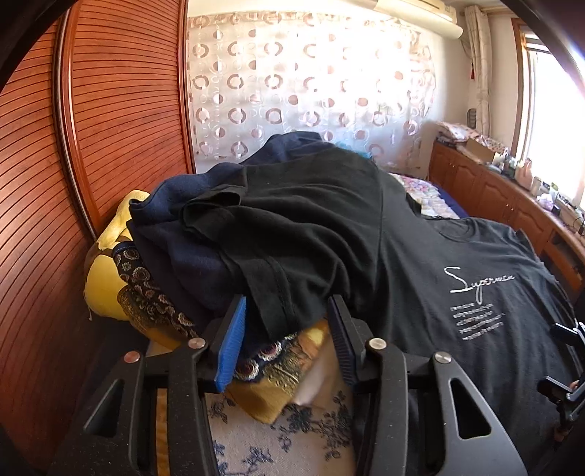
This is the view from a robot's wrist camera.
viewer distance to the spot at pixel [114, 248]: 0.15 meters.
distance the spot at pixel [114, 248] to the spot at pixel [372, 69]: 2.05 meters.
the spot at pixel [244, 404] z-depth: 0.12 meters.
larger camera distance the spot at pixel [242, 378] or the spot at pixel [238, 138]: The spot at pixel [238, 138].
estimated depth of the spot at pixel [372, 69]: 1.33 meters.
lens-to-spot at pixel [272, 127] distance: 1.70 meters.
